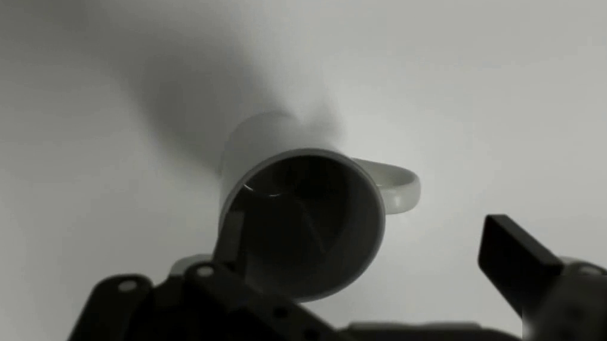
Depth to the spot at column 597, row 65, please. Round it. Use a full sentence.
Along the camera's viewing axis, the spot at column 597, row 65 is 37 centimetres out.
Quick one: depth of the spot at column 149, row 45? Round it. Use a full sentence.
The scene depth at the spot at column 149, row 45 is 29 centimetres.
From the camera, how far is the spot at column 5, row 25? Round it. Use a full sentence.
In this image, the depth of the spot at column 5, row 25 is roughly 27 centimetres.
Tell me the distance between the camera and the spot at column 509, row 291. Round it. Use a full sentence.
The distance between the lens and the spot at column 509, row 291 is 14 centimetres.
